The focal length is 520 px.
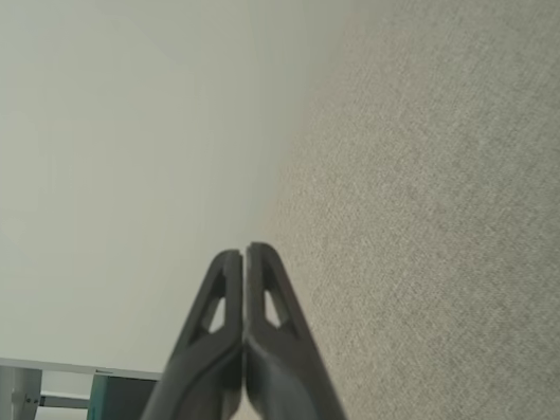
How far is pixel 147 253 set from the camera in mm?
926

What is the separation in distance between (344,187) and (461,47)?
10.9cm

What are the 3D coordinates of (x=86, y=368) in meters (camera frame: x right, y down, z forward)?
(-0.406, 0.335, 1.061)

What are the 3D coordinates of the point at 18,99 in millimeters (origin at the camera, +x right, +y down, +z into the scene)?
(-387, -162, 747)

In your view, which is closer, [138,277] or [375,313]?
[375,313]

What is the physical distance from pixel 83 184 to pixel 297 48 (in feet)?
1.326

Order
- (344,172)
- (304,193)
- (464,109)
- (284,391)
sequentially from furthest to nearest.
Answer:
(304,193), (344,172), (464,109), (284,391)

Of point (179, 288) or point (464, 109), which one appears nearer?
point (464, 109)

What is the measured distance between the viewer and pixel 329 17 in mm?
748

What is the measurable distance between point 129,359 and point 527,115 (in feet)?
3.334

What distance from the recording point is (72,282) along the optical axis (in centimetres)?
93.5

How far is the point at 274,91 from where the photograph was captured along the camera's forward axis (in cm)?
80.0

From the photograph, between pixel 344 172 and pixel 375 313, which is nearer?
pixel 375 313

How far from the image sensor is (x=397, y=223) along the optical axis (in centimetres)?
25.5

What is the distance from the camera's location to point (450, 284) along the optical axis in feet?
0.700

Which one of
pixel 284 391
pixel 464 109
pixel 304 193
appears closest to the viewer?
pixel 284 391

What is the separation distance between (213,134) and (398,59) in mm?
561

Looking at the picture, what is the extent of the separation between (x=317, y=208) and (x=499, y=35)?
6.70 inches

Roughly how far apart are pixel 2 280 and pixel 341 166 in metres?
0.807

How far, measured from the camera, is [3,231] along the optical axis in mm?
858

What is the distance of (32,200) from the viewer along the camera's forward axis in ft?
2.742

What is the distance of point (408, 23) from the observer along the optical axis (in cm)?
28.5

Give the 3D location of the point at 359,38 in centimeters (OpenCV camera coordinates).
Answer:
(5.0, -11.0, 34.3)
